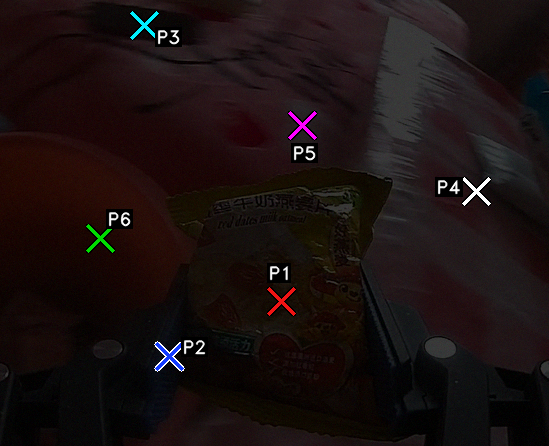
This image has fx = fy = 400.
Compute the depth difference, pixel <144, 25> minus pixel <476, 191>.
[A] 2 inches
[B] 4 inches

[B] 4 inches

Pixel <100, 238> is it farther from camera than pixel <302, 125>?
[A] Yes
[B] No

[B] No

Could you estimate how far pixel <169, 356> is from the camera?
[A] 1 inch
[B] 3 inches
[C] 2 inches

[B] 3 inches

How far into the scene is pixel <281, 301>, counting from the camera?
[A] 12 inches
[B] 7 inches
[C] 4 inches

[C] 4 inches

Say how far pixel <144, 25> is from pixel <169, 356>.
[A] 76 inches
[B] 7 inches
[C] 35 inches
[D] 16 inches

[D] 16 inches

